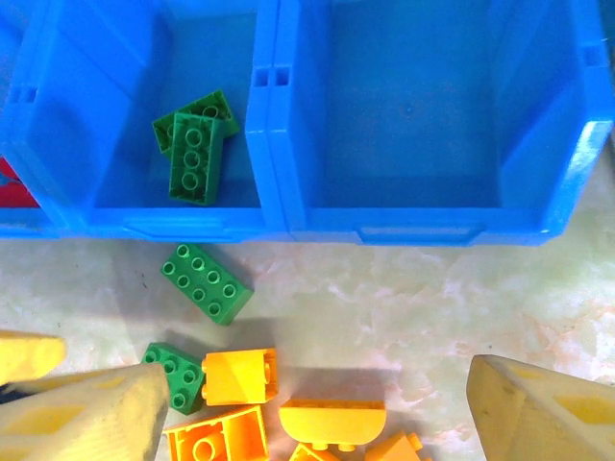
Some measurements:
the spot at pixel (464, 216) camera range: 8.3 inches
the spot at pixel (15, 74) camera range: 8.8 inches
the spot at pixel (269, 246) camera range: 11.3 inches
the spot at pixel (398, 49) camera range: 12.1 inches
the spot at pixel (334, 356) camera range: 10.1 inches
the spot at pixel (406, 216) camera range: 8.5 inches
